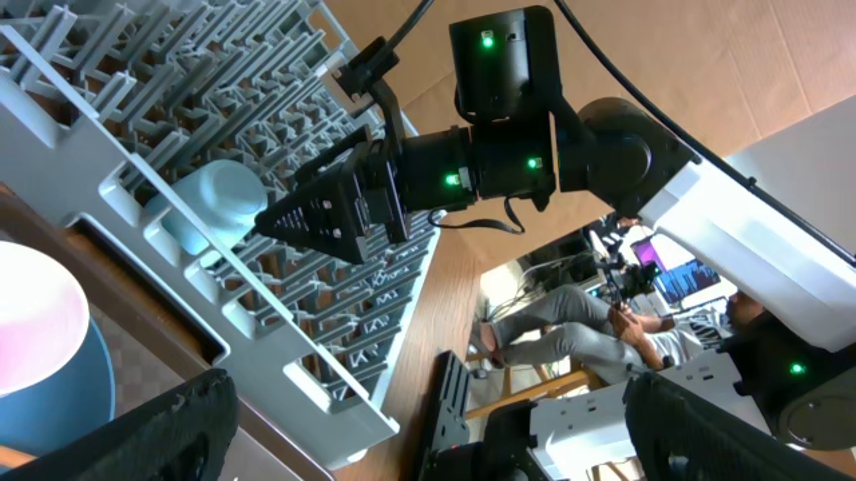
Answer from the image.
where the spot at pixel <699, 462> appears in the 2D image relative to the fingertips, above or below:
below
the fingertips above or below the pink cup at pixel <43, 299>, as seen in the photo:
below
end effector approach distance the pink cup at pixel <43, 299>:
11.8 cm
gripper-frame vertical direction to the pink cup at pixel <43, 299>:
down
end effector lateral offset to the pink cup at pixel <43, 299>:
20.3 cm to the left
